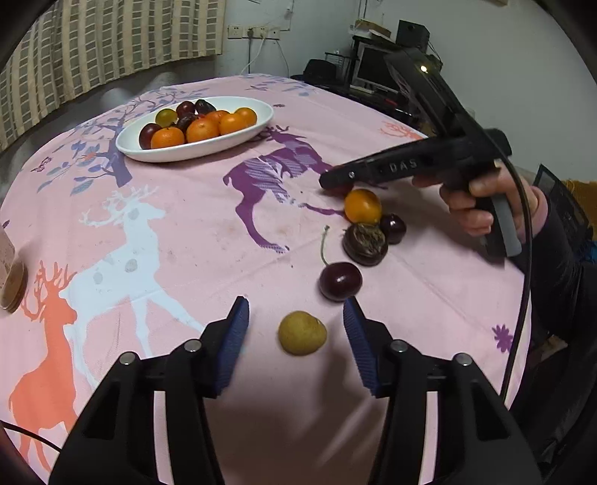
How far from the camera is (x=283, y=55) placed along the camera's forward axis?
1057 millimetres

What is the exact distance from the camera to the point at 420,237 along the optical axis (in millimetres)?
208

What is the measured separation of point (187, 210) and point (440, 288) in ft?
0.792

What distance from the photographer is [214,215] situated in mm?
202

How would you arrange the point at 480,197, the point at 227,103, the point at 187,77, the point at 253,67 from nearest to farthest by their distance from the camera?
the point at 480,197
the point at 227,103
the point at 187,77
the point at 253,67

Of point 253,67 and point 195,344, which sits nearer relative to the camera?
point 195,344

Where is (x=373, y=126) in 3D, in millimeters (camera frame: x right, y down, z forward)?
(157, -240, 399)

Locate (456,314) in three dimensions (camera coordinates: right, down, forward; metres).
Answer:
(0.135, 0.058, 0.151)

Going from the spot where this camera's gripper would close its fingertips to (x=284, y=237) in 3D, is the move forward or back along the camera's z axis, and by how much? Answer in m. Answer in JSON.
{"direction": "forward", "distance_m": 0.063}

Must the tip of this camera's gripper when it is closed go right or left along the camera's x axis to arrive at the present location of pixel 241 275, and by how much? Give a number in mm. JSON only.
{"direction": "left", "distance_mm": 39}

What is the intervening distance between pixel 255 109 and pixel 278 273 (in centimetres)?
32.7

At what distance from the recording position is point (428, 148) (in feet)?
0.426

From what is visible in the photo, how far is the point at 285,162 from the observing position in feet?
0.882

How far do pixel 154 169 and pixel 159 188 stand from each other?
4.7cm

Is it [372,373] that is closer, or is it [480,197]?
[372,373]

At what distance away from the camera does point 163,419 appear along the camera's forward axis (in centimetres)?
8.9

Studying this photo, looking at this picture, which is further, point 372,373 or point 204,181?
point 204,181

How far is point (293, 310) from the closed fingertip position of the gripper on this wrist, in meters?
0.021

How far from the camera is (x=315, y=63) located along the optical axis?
1.038 meters

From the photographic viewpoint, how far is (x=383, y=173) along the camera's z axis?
156mm

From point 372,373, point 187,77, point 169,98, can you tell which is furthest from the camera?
point 187,77

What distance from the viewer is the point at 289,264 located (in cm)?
17.5

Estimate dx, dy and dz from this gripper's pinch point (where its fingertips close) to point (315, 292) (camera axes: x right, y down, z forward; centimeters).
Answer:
(1.4, -0.1, 3.0)

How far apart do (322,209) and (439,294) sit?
13.5 cm

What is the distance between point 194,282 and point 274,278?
5.9 centimetres

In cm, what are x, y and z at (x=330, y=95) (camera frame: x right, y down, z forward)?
(9.2, -39.8, 50.9)

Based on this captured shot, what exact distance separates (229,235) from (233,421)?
0.142 meters
